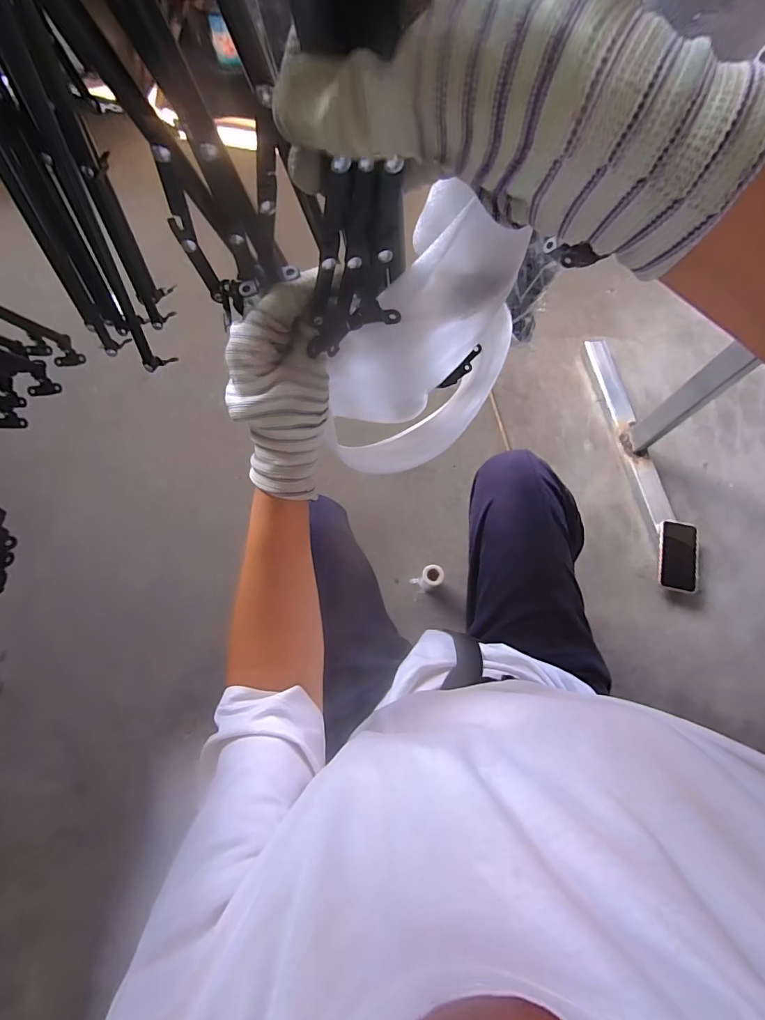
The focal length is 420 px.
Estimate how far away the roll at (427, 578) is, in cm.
85.7
